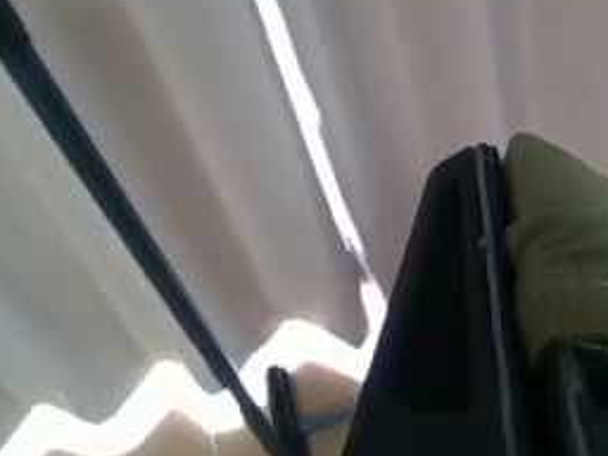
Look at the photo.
<question>Estimate the camera's range to pixel 93,89.</question>
<answer>736 millimetres</answer>
<question>Let me know the depth of pixel 8,226.</question>
<answer>866 millimetres</answer>
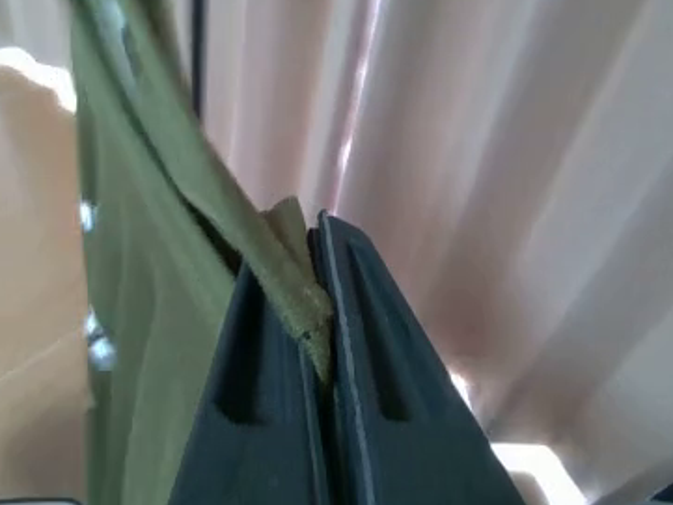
<question>Estimate the camera's range to pixel 43,453.</question>
<answer>892 millimetres</answer>
<question>Let me know the depth of pixel 586,256.</question>
<answer>742 millimetres</answer>
